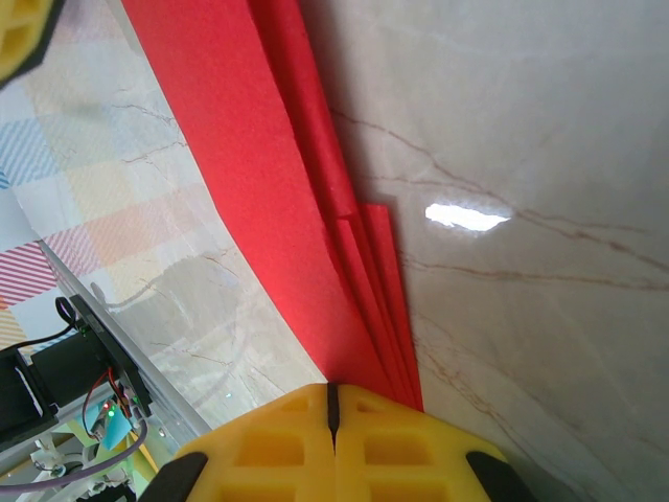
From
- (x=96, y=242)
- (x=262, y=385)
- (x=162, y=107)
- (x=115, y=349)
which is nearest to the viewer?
(x=162, y=107)

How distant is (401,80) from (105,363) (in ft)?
1.53

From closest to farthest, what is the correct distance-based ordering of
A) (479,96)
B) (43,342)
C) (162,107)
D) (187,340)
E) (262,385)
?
(479,96) < (162,107) < (262,385) < (187,340) < (43,342)

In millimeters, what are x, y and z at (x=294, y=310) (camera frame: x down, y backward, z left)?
(13, -90, 8)

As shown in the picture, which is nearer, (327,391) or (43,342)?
(327,391)

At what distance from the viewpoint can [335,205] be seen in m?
0.07

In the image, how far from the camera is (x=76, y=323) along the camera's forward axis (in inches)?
18.22

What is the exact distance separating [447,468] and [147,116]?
10.9cm

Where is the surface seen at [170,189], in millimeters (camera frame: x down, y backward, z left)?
(-19, -122, 47)

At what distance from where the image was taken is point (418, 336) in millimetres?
68

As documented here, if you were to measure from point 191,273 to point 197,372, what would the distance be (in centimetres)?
7.9

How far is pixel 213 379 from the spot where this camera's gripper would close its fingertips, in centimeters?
10.3

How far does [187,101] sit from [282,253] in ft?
0.12

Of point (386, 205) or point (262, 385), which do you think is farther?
point (262, 385)

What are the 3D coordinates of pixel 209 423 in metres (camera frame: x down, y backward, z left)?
(0.096, -0.230, 0.068)

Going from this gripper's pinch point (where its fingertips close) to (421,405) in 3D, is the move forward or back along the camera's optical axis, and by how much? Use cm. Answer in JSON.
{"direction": "back", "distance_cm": 1.8}

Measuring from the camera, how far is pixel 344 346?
81mm

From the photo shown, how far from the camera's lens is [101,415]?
44.4 cm

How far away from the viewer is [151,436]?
505 mm

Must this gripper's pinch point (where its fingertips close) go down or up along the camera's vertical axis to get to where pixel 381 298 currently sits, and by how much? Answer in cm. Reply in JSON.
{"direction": "up", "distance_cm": 2.7}

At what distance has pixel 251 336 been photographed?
0.12 metres

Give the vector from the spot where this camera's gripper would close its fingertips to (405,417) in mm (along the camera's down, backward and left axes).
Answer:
(-6, 20, -12)

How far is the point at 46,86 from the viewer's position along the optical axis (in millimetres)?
178

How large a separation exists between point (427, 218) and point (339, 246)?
1.7 cm

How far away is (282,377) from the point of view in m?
0.12
